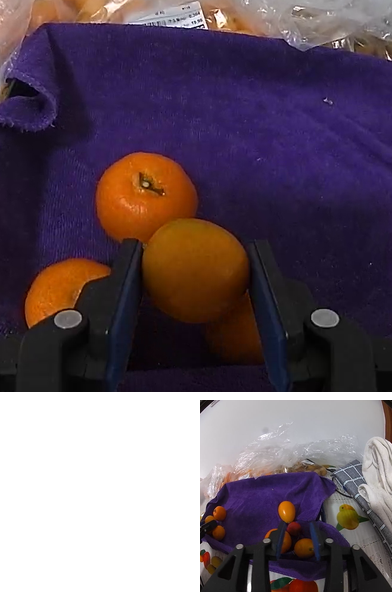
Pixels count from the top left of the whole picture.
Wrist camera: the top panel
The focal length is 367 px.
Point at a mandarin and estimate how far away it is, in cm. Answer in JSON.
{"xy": [146, 197], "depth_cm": 13.6}
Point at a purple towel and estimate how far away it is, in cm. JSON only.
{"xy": [260, 136], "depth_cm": 22.0}
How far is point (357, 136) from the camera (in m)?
0.234
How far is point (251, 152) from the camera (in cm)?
20.9
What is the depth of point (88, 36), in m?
0.215
